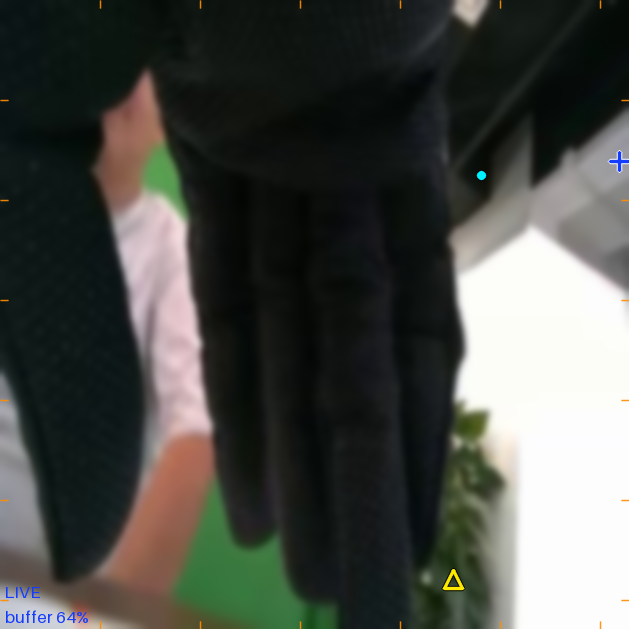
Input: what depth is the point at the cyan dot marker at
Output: 3.31 metres
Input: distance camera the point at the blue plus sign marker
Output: 2.21 metres
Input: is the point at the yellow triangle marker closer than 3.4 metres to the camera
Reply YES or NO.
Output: YES
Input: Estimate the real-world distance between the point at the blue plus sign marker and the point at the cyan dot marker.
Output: 1.18 metres
